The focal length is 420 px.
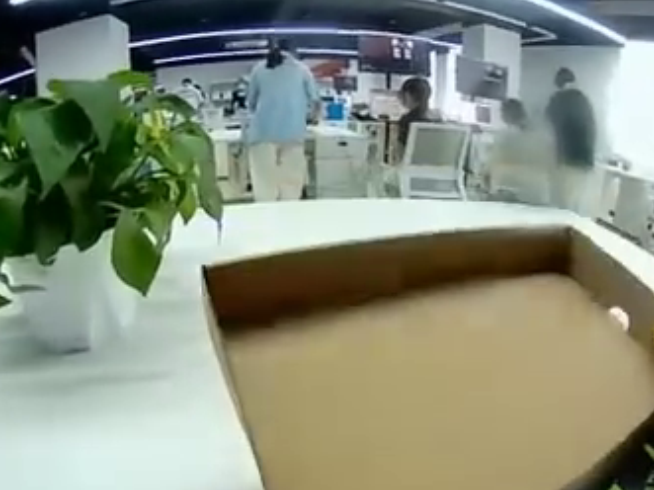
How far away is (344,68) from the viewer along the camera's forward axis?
18.625ft

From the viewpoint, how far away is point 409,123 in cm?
248.0

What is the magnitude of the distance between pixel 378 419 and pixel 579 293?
208mm

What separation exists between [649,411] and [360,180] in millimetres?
2947

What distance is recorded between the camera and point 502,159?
2.924 meters

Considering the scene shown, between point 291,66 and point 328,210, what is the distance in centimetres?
188.3

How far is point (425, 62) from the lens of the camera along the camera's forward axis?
3.006 meters

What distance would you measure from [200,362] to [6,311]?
0.359 metres

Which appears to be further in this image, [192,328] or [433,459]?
[192,328]

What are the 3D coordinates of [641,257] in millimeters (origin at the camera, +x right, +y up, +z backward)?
(738, 18, -780)

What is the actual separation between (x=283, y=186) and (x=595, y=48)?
174.74 inches

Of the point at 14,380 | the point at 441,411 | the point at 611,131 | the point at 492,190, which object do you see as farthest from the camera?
the point at 611,131

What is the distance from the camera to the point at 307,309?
0.236 m

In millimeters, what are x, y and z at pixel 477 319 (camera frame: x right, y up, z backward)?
(92, -42, -240)

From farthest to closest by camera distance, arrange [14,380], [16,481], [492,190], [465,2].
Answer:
[465,2]
[492,190]
[14,380]
[16,481]

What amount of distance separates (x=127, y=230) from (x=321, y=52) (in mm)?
5997

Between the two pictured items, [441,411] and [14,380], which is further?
[14,380]

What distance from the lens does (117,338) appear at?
1.360 ft

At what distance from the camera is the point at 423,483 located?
0.147m

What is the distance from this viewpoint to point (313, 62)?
564.4 centimetres

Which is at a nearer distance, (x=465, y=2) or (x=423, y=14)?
(x=465, y=2)

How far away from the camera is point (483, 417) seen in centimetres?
17.8

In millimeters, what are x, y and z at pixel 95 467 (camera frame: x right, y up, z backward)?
(-174, -159, -243)
